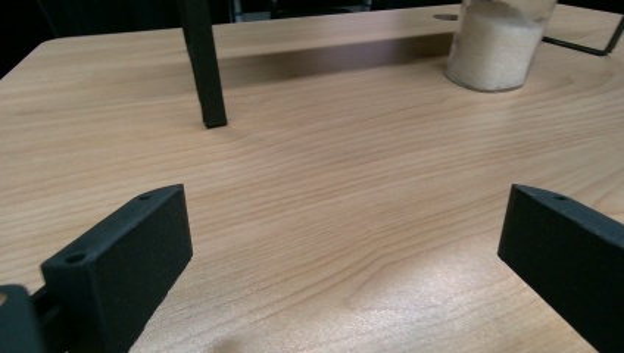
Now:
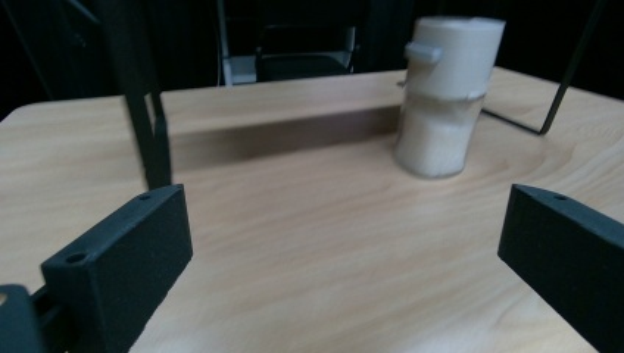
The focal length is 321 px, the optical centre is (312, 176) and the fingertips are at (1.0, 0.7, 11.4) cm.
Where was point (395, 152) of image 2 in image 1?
[446, 70]
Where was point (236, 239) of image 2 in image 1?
[293, 142]
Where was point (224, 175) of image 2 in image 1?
[270, 91]
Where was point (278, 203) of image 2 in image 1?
[332, 114]
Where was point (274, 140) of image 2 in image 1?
[315, 63]
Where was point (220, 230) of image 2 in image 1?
[276, 134]
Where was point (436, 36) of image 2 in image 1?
out of view
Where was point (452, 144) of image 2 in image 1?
[517, 52]
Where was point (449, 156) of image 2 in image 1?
[512, 67]
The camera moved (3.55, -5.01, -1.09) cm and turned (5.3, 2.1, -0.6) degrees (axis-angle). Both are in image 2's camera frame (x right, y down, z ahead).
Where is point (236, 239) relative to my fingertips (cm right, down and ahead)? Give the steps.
Same point in image 1: (293, 142)
Lens distortion: small
Corrected for the turn = (293, 142) rotated by (-5.3, -2.1, 0.6) degrees = (281, 172)
Disparity in y = 172 - 239 = -67 px
Pixels from centre = 172 - 176 = -4 px
Depth = (focal length * move down - pixels from centre * move ahead) / disparity = (321 * (-5.01) - (-4) * (-1.09)) / (-67) = (-1608.21 - 4.36) / (-67) = -1612.57 / (-67) = 24.1 cm
Right of the camera = (x - centre x) * depth / focal length = (236 - 312) * 24.1 / 321 = -5.7 cm
Down from the camera = (y - centre y) * depth / focal length = (239 - 176) * 24.1 / 321 = 4.7 cm
Offset = (right, down, depth) - fingertips = (-5.7, 4.7, 24.1) - (1.0, 0.7, 11.4) = (-6.7, 4.0, 12.7) cm
If I closed now, would that point be between the fingertips? no
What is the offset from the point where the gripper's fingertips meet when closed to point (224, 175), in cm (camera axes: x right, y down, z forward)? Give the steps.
Same point in image 1: (270, 91)
Lens distortion: small
Corrected for the turn = (270, 91) rotated by (-5.3, -2.1, 0.6) degrees = (260, 121)
Disparity in y = 121 - 175 = -54 px
Pixels from centre = 121 - 176 = -55 px
Depth = (focal length * move down - pixels from centre * move ahead) / disparity = (321 * (-5.01) - (-55) * (-1.09)) / (-54) = (-1608.21 - 59.95) / (-54) = -1668.16 / (-54) = 30.9 cm
Right of the camera = (x - centre x) * depth / focal length = (224 - 312) * 30.9 / 321 = -8.5 cm
Down from the camera = (y - centre y) * depth / focal length = (175 - 176) * 30.9 / 321 = -0.1 cm
Offset = (right, down, depth) - fingertips = (-8.5, -0.1, 30.9) - (1.0, 0.7, 11.4) = (-9.5, -0.8, 19.5) cm
If I closed now, would that point be between the fingertips? no
